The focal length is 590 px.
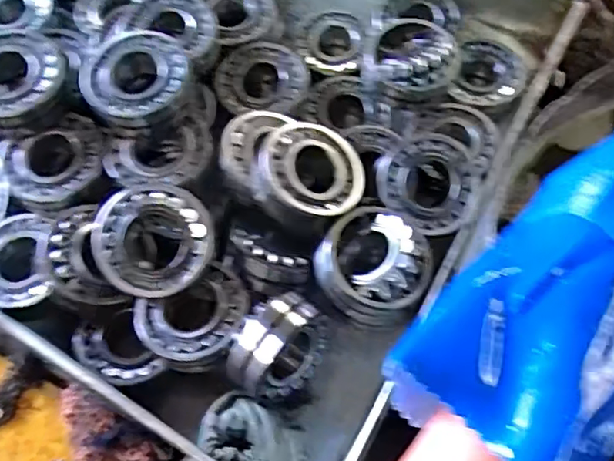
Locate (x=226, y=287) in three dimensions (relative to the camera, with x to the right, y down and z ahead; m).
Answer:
(-0.083, 0.058, 0.612)

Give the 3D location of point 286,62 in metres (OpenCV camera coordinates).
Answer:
(-0.024, -0.205, 0.726)

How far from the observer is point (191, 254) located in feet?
1.92

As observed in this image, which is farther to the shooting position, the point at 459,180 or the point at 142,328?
the point at 459,180

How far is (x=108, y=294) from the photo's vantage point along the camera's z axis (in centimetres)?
60.4

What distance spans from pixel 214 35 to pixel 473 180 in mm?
344

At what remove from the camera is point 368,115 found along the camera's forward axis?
75.4 cm

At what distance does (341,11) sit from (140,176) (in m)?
0.38

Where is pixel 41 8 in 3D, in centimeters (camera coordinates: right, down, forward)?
(-35.1, -29.3, 78.4)

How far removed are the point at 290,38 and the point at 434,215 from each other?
33.2cm

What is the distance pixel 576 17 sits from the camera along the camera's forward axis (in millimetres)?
724

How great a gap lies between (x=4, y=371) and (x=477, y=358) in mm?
688

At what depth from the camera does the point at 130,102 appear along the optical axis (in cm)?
62.0

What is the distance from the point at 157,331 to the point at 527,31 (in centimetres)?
62.7

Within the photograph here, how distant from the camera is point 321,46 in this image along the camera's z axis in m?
0.80

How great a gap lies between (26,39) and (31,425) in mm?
460

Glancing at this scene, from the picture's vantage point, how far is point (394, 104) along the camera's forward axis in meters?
0.76

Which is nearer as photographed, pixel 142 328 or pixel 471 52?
pixel 142 328

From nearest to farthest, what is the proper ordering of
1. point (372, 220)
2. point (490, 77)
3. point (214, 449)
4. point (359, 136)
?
1. point (214, 449)
2. point (372, 220)
3. point (359, 136)
4. point (490, 77)

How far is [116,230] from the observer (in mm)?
574

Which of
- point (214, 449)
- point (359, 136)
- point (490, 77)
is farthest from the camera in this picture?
point (490, 77)

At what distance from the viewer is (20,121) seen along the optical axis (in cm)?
60.4

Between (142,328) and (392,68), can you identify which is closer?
(142,328)
